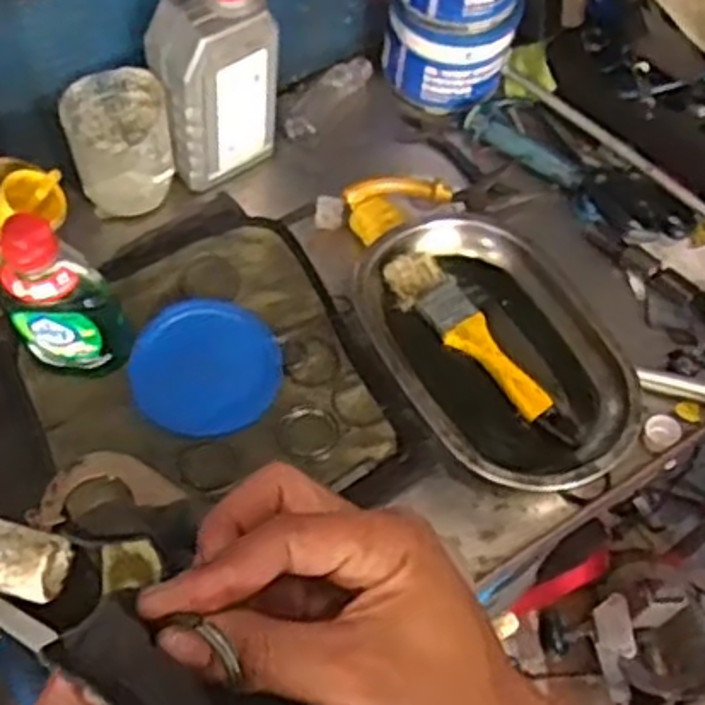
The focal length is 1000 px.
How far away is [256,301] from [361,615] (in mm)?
415

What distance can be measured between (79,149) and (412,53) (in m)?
0.272

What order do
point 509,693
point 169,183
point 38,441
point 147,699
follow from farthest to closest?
point 169,183
point 38,441
point 509,693
point 147,699

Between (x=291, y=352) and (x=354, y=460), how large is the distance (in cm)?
9.3

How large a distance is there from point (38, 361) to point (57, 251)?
4.81 inches

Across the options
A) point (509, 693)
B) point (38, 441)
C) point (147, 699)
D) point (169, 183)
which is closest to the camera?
point (147, 699)

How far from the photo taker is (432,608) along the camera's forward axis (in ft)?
1.075

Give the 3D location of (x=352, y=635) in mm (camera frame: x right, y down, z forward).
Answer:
(0, 89, 317)

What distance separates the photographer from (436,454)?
2.166ft

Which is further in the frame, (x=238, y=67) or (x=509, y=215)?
(x=509, y=215)

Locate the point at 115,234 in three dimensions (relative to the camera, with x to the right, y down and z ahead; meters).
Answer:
(-0.177, -0.088, 0.740)

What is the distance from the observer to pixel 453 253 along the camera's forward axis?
716 mm

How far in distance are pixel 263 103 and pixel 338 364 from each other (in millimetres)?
200

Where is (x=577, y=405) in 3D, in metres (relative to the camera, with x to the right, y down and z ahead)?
(0.154, 0.036, 0.687)

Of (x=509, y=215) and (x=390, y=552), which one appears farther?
(x=509, y=215)

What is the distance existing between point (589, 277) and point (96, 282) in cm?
36.3

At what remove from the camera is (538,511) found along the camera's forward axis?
0.661m

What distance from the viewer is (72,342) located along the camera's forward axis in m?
0.641

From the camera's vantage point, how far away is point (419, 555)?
1.111 ft

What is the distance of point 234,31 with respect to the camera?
65.3 centimetres

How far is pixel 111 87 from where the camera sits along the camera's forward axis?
2.300ft

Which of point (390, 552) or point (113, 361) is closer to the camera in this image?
point (390, 552)

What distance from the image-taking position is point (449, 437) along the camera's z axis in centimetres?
63.4
